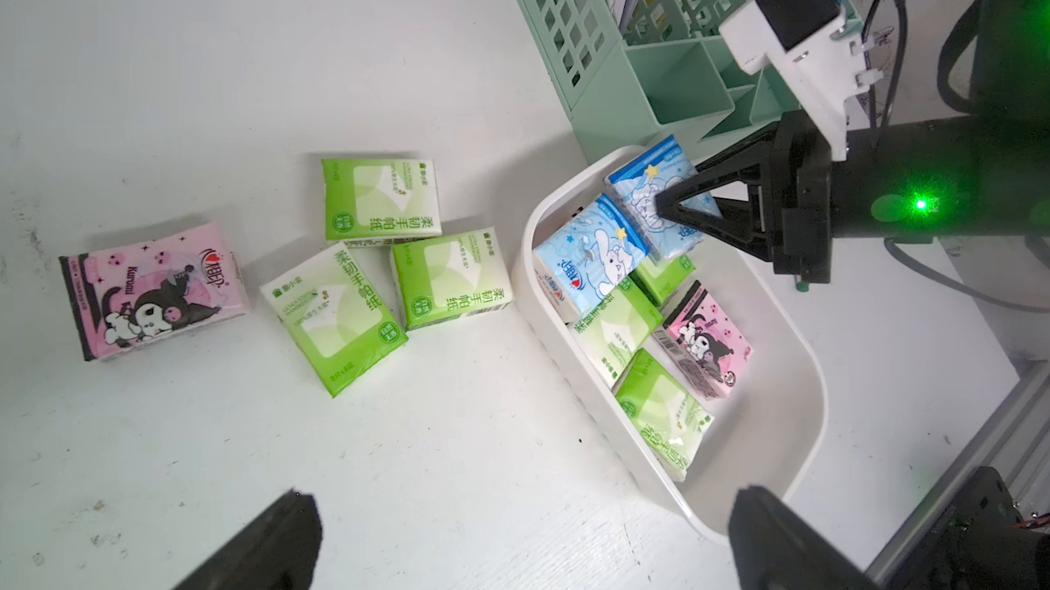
For a two-finger grasp, how wide is the pink pack at column 146, row 290?
Answer: Approx. 0.051 metres
What's the as-the-crow-flies distance from the green pack at column 337, row 320 to the pink pack at column 146, row 290?
Answer: Approx. 0.096 metres
